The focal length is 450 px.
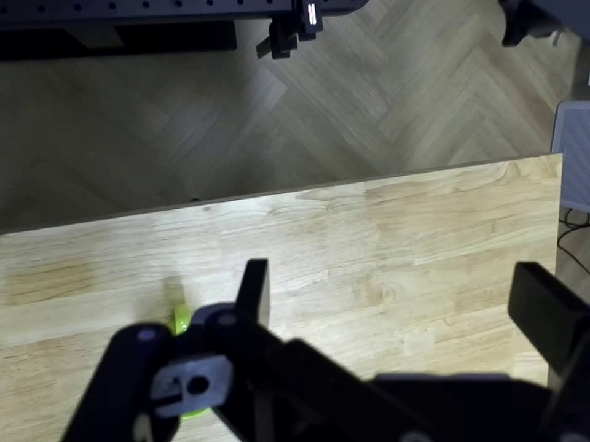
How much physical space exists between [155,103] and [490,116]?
1041 millimetres

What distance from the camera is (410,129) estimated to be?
139.8cm

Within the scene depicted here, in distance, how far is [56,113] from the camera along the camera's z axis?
3.694 feet

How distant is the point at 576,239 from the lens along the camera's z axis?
1.73 m

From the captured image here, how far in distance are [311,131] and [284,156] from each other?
10.9 centimetres

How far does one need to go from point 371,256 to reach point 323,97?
2.511 ft

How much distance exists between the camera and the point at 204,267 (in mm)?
592

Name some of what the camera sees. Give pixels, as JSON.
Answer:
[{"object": "mug", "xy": [180, 319]}]

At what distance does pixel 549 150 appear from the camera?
1.56 m

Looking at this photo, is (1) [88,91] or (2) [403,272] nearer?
(2) [403,272]

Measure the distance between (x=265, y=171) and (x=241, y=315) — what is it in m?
1.19

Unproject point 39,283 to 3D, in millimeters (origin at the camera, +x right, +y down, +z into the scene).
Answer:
(-303, 74, 543)

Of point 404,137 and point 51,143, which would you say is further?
point 404,137

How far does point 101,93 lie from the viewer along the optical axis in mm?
1142

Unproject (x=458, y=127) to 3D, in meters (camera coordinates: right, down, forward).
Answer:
(0.526, -0.302, 1.440)

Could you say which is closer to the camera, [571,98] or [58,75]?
[58,75]

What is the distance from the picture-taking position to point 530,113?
1500 millimetres

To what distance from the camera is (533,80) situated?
1.48 m
